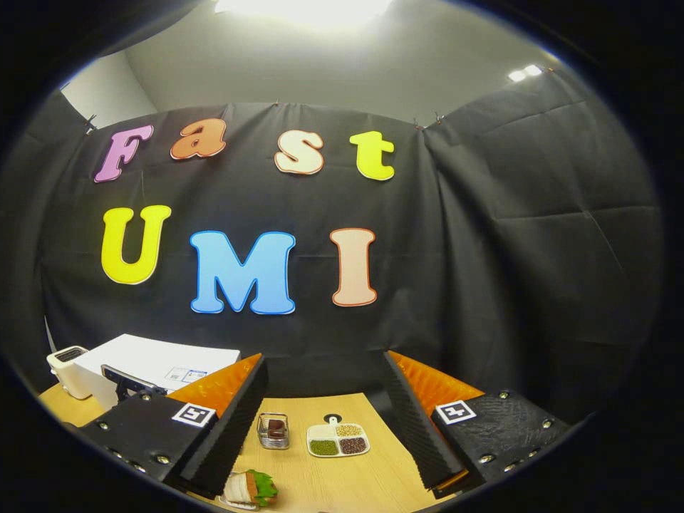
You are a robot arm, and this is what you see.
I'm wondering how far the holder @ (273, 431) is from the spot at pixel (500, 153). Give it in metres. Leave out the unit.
1.110

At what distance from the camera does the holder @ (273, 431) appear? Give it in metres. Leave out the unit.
0.364

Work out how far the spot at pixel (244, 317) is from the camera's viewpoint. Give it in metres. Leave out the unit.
0.663

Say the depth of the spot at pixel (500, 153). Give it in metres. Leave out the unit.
0.552

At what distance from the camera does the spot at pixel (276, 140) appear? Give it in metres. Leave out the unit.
0.741

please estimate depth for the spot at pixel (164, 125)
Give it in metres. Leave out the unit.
0.568

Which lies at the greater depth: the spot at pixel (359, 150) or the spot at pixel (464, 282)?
spot at pixel (359, 150)

